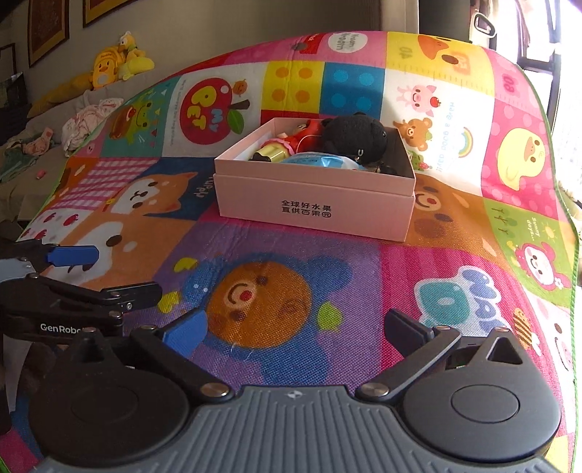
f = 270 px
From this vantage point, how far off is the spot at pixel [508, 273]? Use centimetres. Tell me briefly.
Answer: Measured from the camera, the spot at pixel [508, 273] is 23.5 centimetres away.
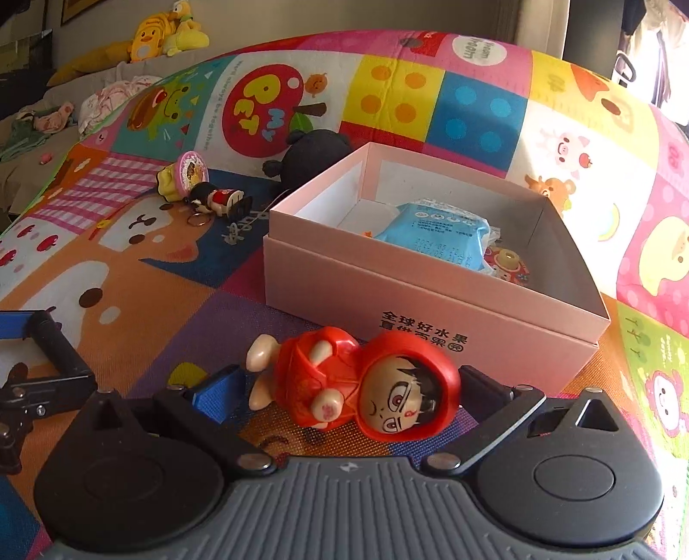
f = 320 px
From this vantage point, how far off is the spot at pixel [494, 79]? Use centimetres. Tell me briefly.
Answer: Measured from the camera, the spot at pixel [494, 79] is 28.5 centimetres away.
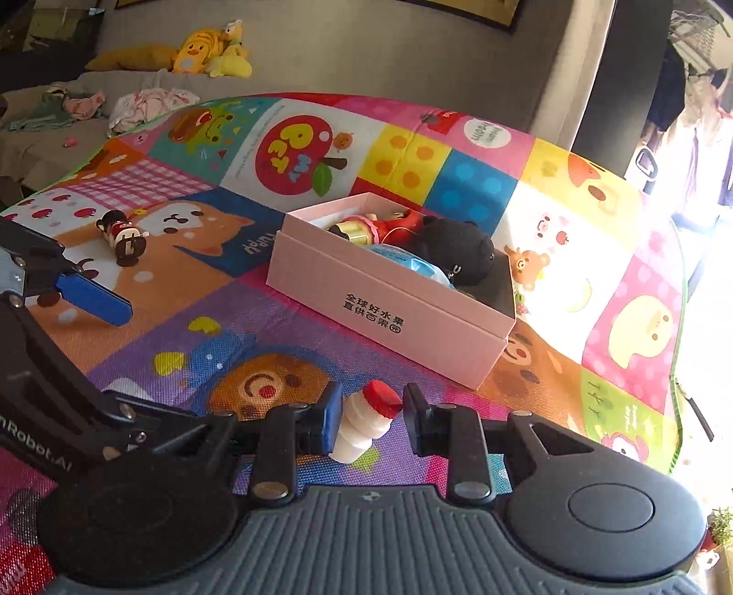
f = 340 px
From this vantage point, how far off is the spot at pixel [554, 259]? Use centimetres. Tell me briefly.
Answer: Measured from the camera, the spot at pixel [554, 259] is 41.5 centimetres away.
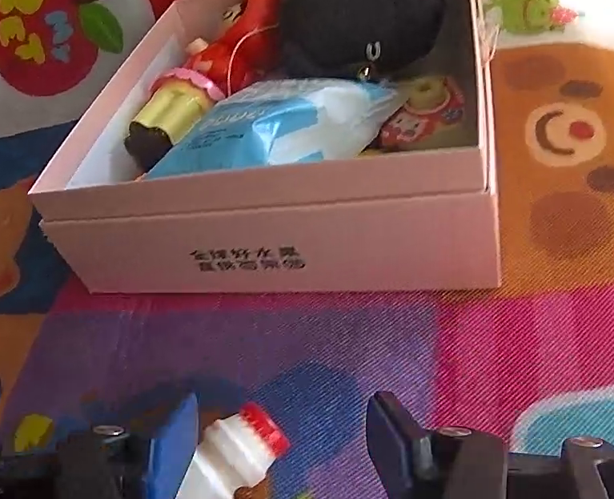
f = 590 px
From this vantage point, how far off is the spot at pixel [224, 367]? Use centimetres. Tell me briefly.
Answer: Measured from the camera, the spot at pixel [224, 367] is 24.4 centimetres away.
